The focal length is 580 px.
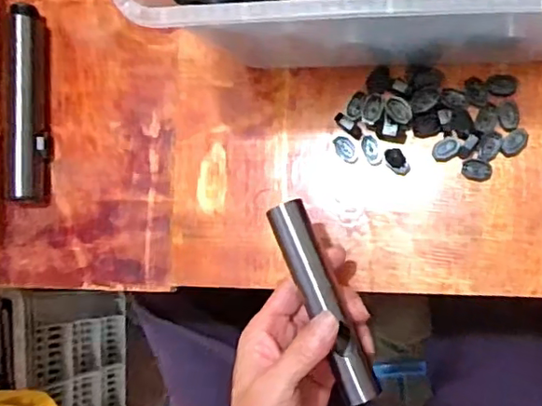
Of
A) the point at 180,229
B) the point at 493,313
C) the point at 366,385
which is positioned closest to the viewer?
the point at 366,385

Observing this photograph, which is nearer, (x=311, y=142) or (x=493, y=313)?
(x=311, y=142)

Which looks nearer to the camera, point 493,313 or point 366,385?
point 366,385

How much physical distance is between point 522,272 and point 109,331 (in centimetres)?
90.3

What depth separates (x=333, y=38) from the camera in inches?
15.21

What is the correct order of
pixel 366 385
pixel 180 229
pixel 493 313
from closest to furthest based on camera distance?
1. pixel 366 385
2. pixel 180 229
3. pixel 493 313

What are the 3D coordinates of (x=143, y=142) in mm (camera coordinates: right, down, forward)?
(-98, -46, 488)

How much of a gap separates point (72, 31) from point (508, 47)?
342 millimetres

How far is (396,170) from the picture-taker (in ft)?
1.42

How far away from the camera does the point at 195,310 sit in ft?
2.23

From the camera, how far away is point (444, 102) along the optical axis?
16.63 inches

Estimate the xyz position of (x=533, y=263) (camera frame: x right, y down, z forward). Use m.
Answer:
(0.190, 0.044, 0.399)

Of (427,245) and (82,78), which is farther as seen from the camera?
(82,78)

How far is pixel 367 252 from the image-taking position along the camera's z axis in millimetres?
434

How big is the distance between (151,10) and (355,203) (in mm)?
194

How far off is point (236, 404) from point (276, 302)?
7.3 cm

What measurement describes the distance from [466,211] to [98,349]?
2.792 ft

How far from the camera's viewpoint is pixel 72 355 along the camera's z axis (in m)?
0.99

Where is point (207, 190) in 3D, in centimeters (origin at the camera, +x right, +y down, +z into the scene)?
(-4.7, -0.9, 46.9)

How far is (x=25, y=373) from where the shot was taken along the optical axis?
872 millimetres

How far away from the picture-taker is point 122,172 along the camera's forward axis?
1.605ft

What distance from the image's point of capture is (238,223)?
460mm

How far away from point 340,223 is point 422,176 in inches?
2.77
